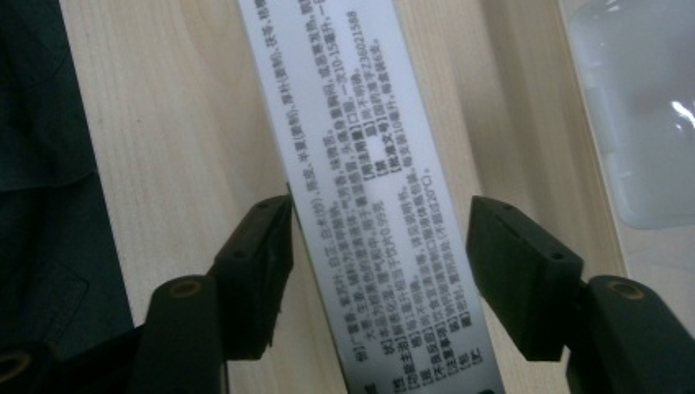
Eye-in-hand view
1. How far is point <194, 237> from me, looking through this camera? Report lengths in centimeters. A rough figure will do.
~15 cm
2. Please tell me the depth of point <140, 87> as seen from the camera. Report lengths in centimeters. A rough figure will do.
~15 cm
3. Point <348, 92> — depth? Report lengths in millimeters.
~65 mm
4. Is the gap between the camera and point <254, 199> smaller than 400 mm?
yes
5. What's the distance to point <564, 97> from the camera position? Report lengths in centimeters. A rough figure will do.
~16 cm
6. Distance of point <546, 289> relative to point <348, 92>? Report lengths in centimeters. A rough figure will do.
~5 cm
